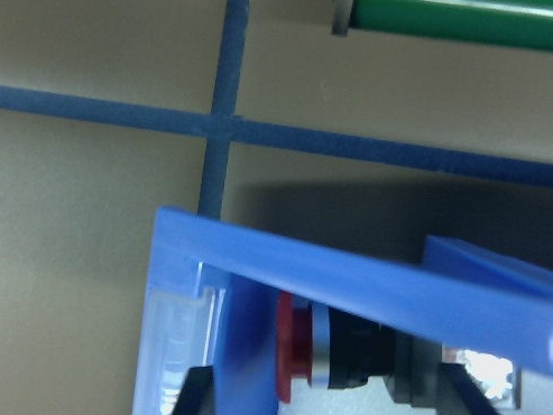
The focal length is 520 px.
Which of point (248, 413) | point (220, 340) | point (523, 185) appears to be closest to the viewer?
point (220, 340)

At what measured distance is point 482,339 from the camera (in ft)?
0.317

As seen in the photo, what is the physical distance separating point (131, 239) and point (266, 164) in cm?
6.7

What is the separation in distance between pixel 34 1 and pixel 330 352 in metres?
0.191

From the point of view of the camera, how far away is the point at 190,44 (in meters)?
0.222

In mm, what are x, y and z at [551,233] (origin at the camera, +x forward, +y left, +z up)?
(218, -116, -11)

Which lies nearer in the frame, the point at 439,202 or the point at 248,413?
the point at 248,413

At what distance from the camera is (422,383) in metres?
0.169

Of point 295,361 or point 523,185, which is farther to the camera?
point 523,185

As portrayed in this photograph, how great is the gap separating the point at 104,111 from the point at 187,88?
0.037 metres

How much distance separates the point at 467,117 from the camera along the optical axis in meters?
0.218

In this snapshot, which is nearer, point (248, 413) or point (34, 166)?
point (248, 413)

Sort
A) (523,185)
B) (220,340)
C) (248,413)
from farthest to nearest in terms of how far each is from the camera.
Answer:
1. (523,185)
2. (248,413)
3. (220,340)

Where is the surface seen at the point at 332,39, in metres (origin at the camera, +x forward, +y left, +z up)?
(0.219, -0.024, 0.071)

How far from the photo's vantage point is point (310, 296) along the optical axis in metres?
0.125

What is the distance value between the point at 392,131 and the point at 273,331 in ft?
0.316

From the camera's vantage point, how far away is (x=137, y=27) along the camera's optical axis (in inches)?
8.77

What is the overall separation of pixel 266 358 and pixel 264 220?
0.059 metres

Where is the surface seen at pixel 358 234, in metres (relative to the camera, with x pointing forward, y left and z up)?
(0.222, -0.035, -0.012)

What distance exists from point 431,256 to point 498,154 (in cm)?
5.4

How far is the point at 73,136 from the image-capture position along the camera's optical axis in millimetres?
226

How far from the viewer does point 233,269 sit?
0.145 meters

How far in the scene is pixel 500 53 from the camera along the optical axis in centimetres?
21.6
